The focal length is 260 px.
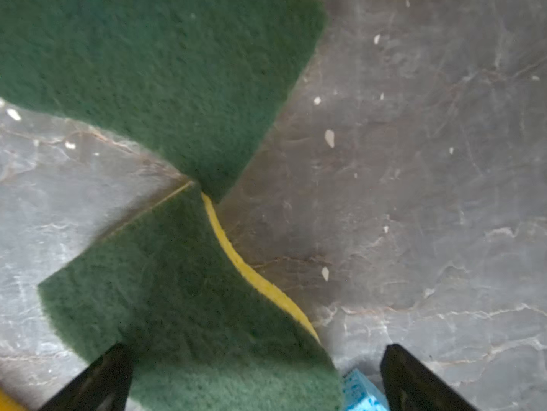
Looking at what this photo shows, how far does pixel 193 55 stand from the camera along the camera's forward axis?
0.074m

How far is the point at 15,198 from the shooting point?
9.6 centimetres

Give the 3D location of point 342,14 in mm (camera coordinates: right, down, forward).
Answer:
(26, -67, 100)

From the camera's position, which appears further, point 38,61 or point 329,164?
point 329,164

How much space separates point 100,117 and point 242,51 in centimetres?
4.7

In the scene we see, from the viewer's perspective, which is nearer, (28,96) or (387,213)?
(28,96)

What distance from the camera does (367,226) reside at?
11.9 cm

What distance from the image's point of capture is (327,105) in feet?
0.346

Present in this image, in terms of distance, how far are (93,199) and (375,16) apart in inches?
5.09

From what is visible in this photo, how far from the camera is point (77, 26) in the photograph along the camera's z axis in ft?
0.225

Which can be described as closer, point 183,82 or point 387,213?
point 183,82

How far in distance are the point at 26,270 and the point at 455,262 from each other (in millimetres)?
193

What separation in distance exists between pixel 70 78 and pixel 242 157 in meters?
0.054

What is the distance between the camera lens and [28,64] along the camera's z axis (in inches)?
2.76

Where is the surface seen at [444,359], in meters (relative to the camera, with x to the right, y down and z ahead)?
(0.089, 0.076, 0.140)

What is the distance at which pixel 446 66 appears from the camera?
109 millimetres

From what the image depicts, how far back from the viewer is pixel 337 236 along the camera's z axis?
0.386 ft

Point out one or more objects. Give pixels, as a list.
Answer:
- dark-green sponge (185, 296)
